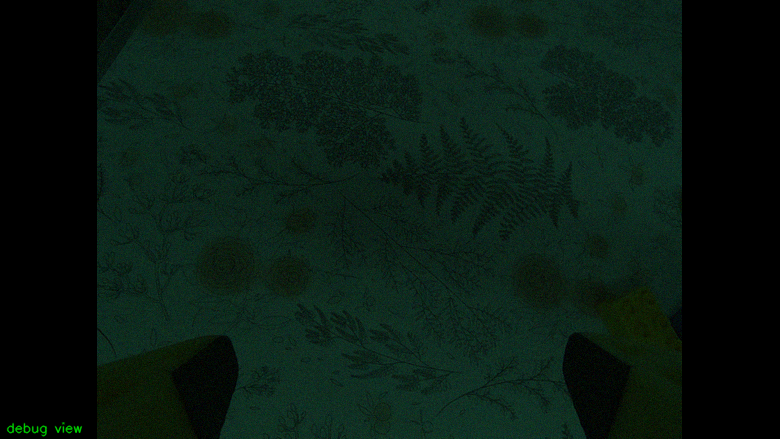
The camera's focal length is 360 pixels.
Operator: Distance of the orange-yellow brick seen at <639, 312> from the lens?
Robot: It's roughly 23.5 cm from the lens.
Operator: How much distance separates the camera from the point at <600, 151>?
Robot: The depth is 29.8 cm.
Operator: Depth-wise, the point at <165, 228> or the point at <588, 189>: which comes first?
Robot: That's the point at <165, 228>.
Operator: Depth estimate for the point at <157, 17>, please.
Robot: 29.0 cm or so.
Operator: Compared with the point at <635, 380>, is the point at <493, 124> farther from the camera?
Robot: yep
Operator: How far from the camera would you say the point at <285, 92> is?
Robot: The camera is 28.1 cm from the point at <285, 92>.
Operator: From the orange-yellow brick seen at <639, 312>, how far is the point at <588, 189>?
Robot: About 9.9 cm.
